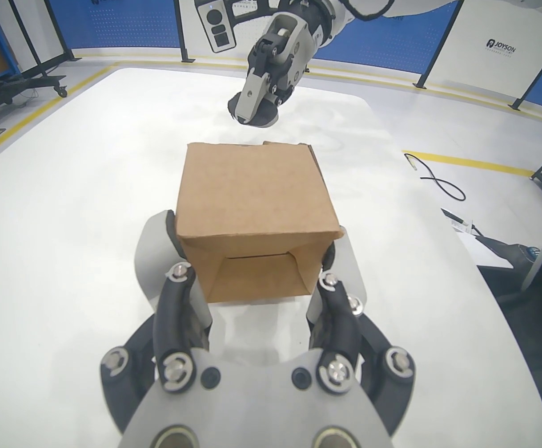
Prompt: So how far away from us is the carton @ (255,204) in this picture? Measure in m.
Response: about 0.104m

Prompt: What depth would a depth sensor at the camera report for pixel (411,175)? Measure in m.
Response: about 0.328m

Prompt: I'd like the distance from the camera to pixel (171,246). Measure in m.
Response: about 0.085m

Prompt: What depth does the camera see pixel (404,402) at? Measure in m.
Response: about 0.060m

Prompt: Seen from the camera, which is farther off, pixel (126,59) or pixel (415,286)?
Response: pixel (126,59)

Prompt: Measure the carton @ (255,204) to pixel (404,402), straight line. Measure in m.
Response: about 0.090m

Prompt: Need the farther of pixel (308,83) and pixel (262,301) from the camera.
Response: pixel (308,83)

